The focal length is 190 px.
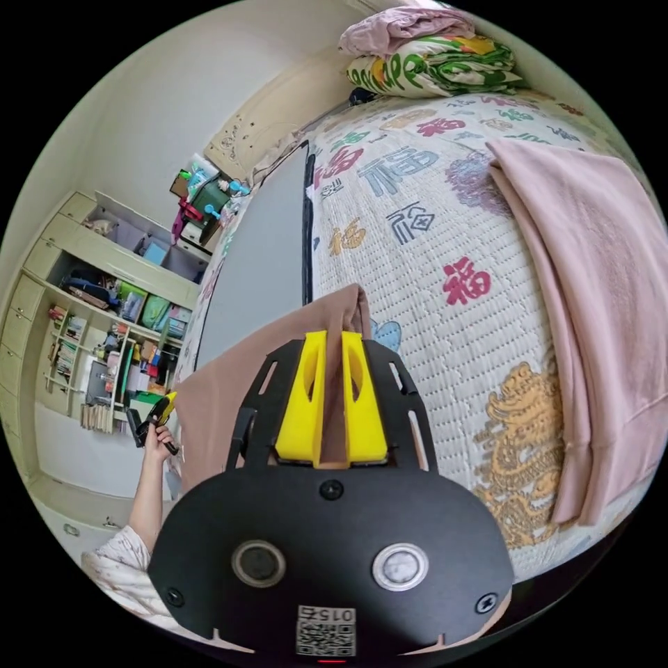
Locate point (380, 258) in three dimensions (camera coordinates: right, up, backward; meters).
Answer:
(0.078, 0.123, -0.276)

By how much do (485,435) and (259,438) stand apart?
0.636 feet

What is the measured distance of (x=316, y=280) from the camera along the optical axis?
13.34 inches

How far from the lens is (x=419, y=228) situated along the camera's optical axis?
0.245 m

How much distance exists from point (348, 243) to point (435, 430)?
317 millimetres

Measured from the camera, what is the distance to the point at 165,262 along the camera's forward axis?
2.580 m

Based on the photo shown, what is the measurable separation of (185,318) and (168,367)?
867 millimetres

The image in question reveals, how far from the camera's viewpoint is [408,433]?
2.45 inches

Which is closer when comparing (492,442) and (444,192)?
(492,442)

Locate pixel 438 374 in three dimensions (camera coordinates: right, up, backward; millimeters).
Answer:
(115, -36, -186)

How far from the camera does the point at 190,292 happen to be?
111.55 inches

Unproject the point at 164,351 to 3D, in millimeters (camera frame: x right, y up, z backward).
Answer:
(-2410, -166, -2255)

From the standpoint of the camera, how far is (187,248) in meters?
2.139

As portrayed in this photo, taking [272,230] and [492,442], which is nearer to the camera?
[492,442]

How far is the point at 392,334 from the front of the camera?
0.763 feet

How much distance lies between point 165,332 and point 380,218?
277.0 cm

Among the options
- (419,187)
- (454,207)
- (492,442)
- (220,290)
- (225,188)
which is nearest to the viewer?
(492,442)

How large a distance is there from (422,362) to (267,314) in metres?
0.297

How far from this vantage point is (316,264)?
358 mm

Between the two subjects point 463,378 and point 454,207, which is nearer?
point 463,378

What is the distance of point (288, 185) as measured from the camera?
673 mm

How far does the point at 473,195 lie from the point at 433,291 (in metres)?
0.188

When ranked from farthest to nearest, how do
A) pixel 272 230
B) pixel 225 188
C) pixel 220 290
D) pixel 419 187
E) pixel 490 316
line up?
pixel 225 188 → pixel 220 290 → pixel 272 230 → pixel 419 187 → pixel 490 316
